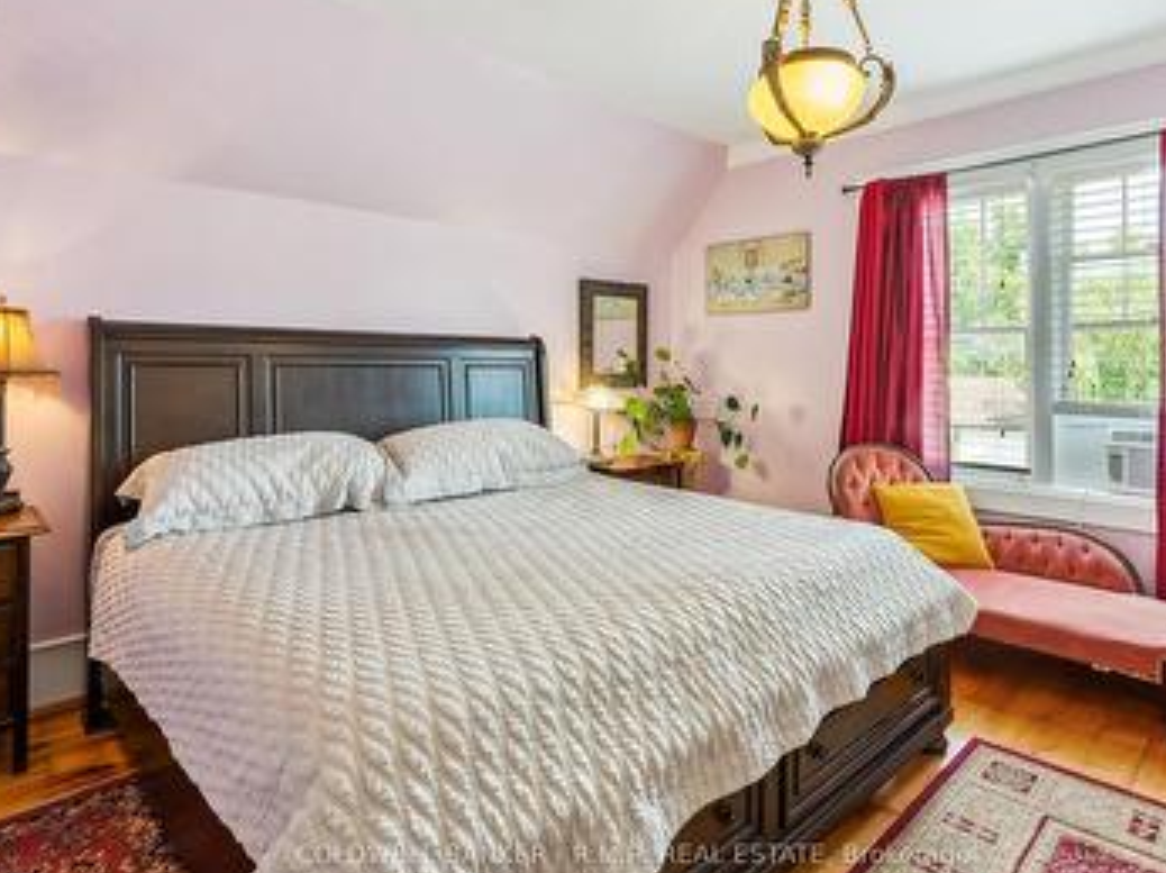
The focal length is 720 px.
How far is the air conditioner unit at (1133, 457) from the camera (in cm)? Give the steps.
Endpoints: (1130, 429), (1130, 492)
Real span ≈ 27.3 cm
Span in the image = 492 - 429 = 63 px
Distance = focal length · real span / span in the image = 720 · 27.3 / 63 = 312.0 cm
